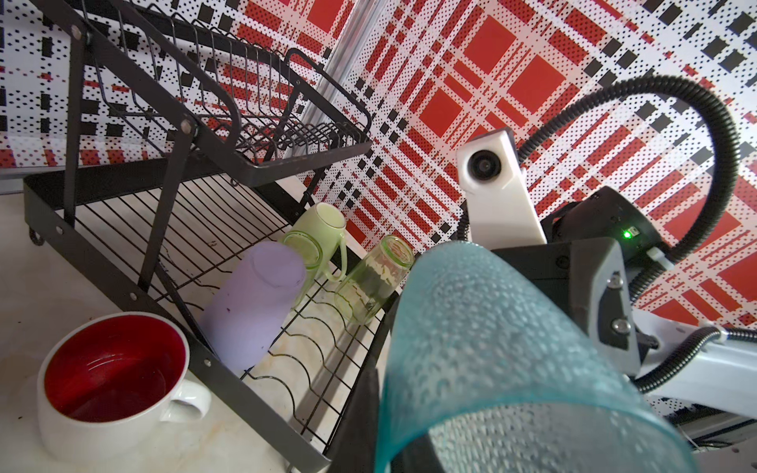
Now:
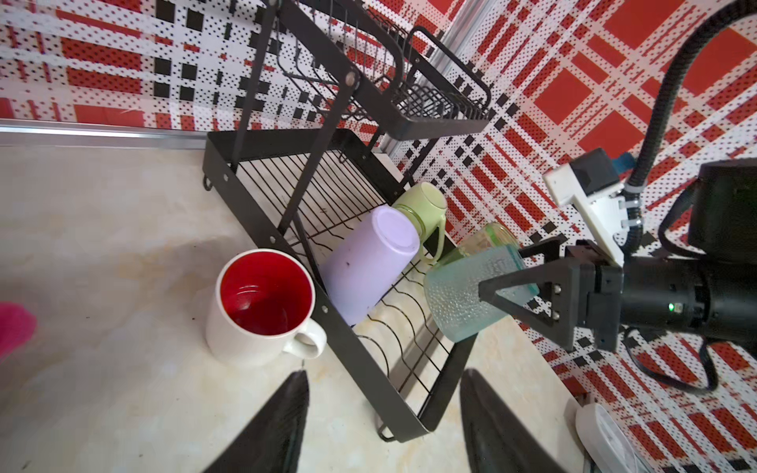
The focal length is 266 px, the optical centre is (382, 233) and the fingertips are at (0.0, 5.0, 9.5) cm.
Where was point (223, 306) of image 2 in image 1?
[51, 403]
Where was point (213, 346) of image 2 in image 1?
[53, 448]
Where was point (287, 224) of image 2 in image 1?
[149, 278]
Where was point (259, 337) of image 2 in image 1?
[114, 424]
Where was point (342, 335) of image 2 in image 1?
[231, 387]
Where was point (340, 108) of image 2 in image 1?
[183, 153]
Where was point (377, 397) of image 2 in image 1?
[279, 443]
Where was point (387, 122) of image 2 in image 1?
[236, 169]
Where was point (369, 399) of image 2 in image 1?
[272, 445]
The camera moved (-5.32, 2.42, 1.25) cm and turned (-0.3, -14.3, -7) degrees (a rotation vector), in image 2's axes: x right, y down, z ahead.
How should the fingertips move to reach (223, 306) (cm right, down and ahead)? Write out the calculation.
Match in image 1: (51, 403)
Lens distortion: small
Without the rotation = (51, 403) rotated by (0.3, 14.3, 7) degrees = (170, 335)
Disparity in x = 170 − 223 = -53 px
Pixels from centre = 170 − 382 = -212 px
Depth = (focal length × move right − pixels from centre × move ahead) / disparity = (266 × (-5.32) − (-212) × 1.25) / (-53) = (-1415.12 − (-265)) / (-53) = -1150.12 / (-53) = 21.7 cm
Right of the camera ≈ -13.1 cm
Down from the camera ≈ 5.5 cm
Offset = (right, down, depth) − fingertips = (-13.1, 5.5, 21.7) − (0.0, 5.0, 9.5) = (-13.1, 0.5, 12.2) cm
Between the fingers? no
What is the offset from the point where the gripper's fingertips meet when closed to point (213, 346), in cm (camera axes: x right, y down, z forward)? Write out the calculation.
Match in image 1: (53, 448)
Lens distortion: small
Without the rotation = (53, 448) rotated by (0.3, 14.3, 7) degrees = (168, 370)
Disparity in x = 168 − 213 = -45 px
Pixels from centre = 168 − 382 = -214 px
Depth = (focal length × move right − pixels from centre × move ahead) / disparity = (266 × (-5.32) − (-214) × 1.25) / (-45) = (-1415.12 − (-267.5)) / (-45) = -1147.62 / (-45) = 25.5 cm
Right of the camera ≈ -16.2 cm
Down from the camera ≈ 10.2 cm
Offset = (right, down, depth) − fingertips = (-16.2, 10.2, 25.5) − (0.0, 5.0, 9.5) = (-16.2, 5.2, 16.0) cm
Between the fingers? no
